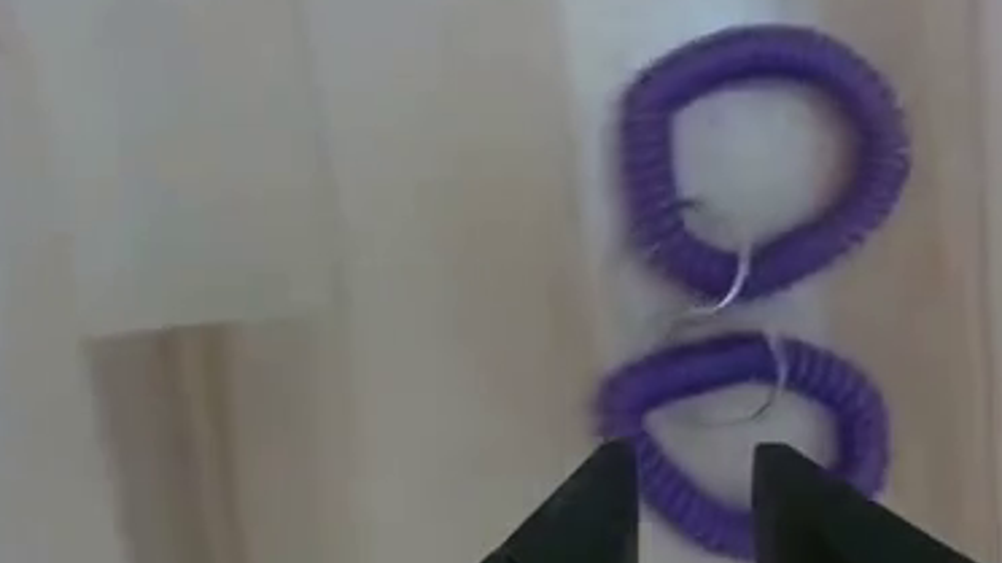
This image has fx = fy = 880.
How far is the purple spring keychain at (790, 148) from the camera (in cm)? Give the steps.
Real size ≈ 5.3 cm
Opposite edges: (630, 202), (898, 113)
Size in the image = √((898 − 630)² + (202 − 113)²) = 282 px
Distance from the camera = focal length × real size / size in the image = 880 × 5.3 / 282 = 16.5 cm
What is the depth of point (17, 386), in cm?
14.4
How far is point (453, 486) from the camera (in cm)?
15.8
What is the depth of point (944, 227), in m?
0.167
